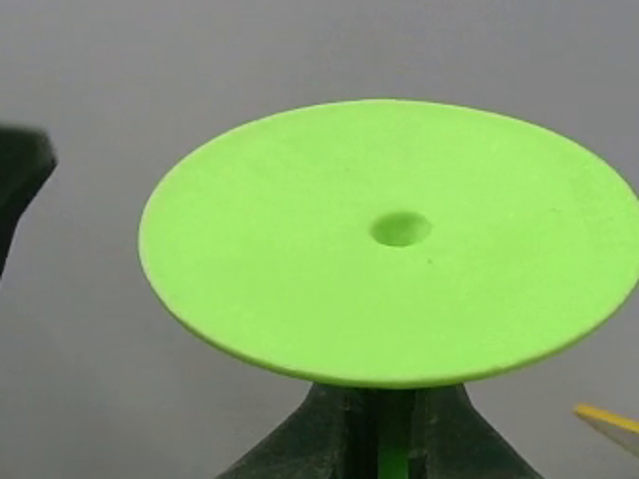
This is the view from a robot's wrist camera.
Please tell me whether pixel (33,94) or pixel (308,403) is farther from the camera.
Pixel (33,94)
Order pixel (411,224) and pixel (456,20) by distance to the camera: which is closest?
Pixel (411,224)
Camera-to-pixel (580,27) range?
~61 cm
